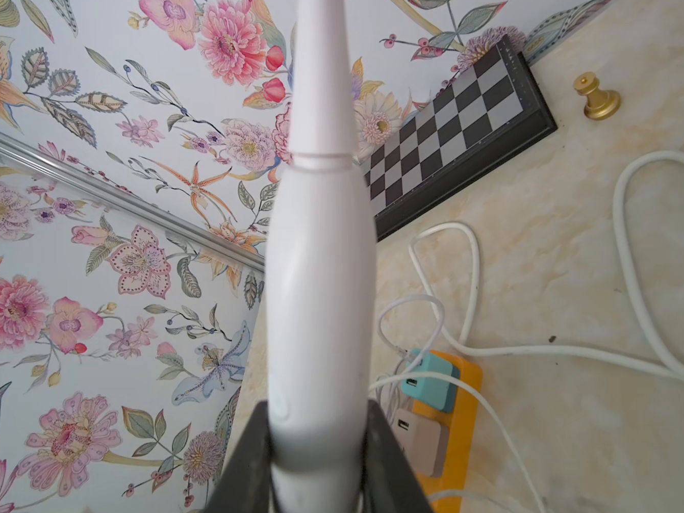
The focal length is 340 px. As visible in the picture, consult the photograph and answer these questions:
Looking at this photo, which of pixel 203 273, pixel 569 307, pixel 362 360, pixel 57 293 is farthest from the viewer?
pixel 203 273

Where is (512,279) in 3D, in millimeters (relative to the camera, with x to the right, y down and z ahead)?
(173, 20, 369)

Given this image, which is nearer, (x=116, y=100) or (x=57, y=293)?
(x=116, y=100)

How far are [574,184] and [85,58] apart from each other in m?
0.722

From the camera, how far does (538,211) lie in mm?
373

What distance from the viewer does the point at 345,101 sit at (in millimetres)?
63

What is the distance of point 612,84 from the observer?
36.0cm

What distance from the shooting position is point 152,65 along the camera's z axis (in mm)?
524

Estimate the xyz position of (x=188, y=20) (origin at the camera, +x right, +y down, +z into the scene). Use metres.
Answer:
(-0.226, -0.324, 0.463)

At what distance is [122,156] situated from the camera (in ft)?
2.288

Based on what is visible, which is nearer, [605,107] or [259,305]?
[605,107]

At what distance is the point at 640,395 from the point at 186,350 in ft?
2.652

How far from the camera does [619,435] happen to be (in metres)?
0.265

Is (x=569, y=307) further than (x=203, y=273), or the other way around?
(x=203, y=273)

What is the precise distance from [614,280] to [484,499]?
0.202 metres

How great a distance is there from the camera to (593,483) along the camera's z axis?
267 mm

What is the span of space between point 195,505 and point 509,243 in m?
0.775

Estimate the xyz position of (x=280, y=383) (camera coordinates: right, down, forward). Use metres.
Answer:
(-0.012, 0.023, 0.068)

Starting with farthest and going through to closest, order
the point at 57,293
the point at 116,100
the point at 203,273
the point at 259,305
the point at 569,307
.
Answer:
the point at 259,305
the point at 203,273
the point at 57,293
the point at 116,100
the point at 569,307

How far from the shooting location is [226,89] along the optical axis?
0.548 meters

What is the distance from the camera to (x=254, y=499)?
0.066 metres

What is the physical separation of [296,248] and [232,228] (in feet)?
2.824

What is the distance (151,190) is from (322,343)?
865 millimetres
